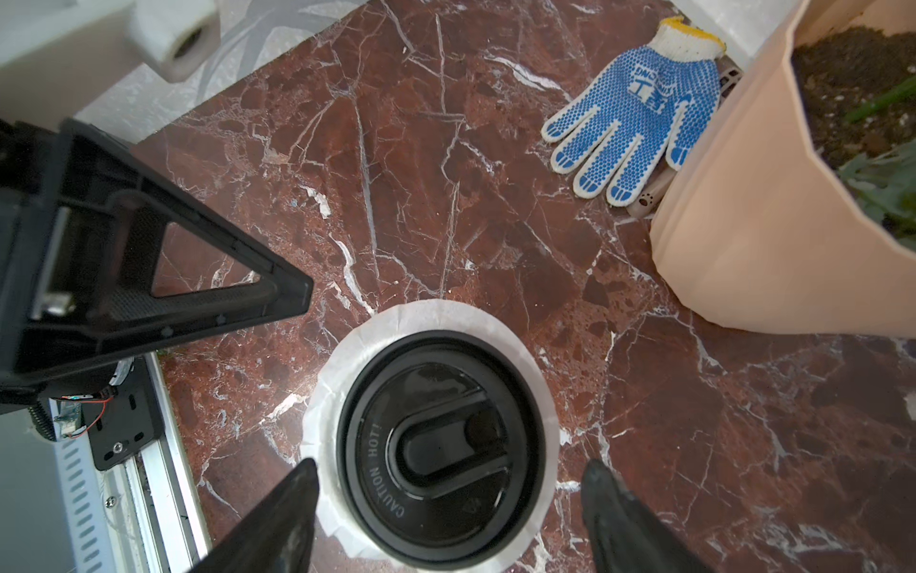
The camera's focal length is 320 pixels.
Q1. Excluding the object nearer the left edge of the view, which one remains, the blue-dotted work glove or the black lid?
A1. the blue-dotted work glove

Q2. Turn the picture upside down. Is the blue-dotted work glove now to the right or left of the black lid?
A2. left

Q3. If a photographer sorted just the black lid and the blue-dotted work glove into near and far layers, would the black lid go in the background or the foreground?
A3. the foreground

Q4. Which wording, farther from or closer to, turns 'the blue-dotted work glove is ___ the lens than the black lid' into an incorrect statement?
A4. closer to

